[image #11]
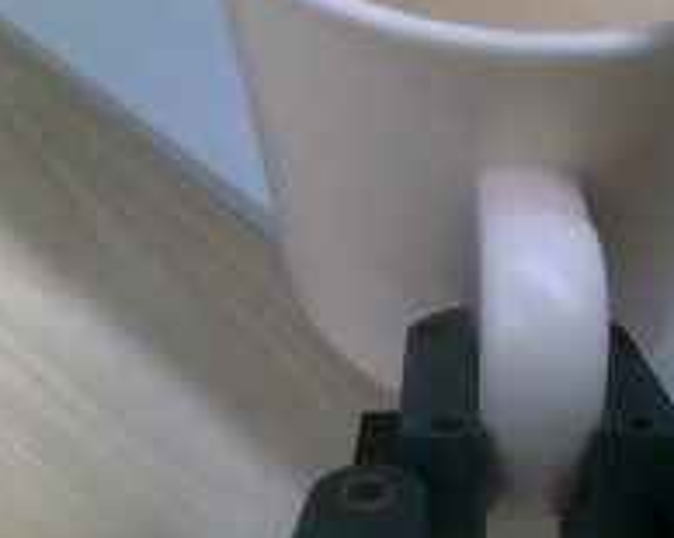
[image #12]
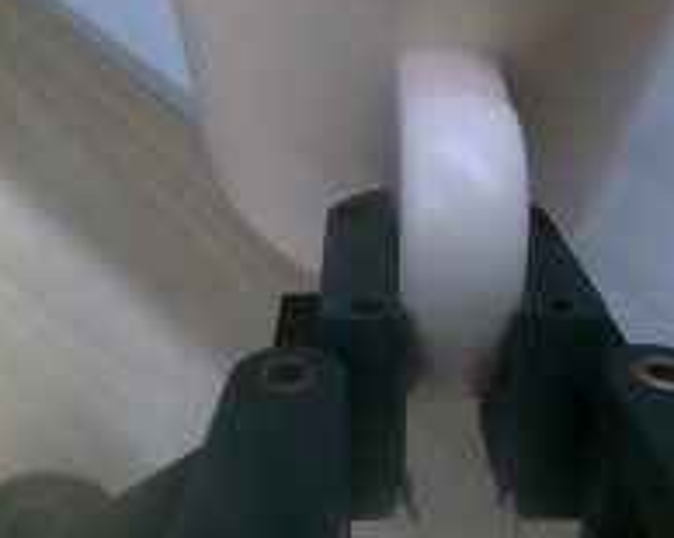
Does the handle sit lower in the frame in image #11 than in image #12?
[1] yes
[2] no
1

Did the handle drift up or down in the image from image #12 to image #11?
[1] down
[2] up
1

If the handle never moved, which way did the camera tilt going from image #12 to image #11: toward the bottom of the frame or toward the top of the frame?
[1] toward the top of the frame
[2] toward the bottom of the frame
1

